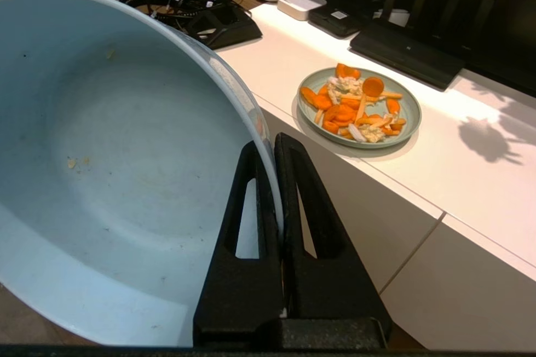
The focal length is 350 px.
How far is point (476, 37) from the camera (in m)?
0.643
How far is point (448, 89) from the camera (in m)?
0.646
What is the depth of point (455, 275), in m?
0.483
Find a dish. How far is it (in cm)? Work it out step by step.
Pixel: (372, 125)
Edges: (297, 92), (419, 123)
Apparent span = √((419 - 297)² + (123 - 92)²) = 126 px
Physical span ≈ 19.6 cm
Depth = focal length × physical span / apparent span = 350 × 19.6 / 126 = 54.4 cm
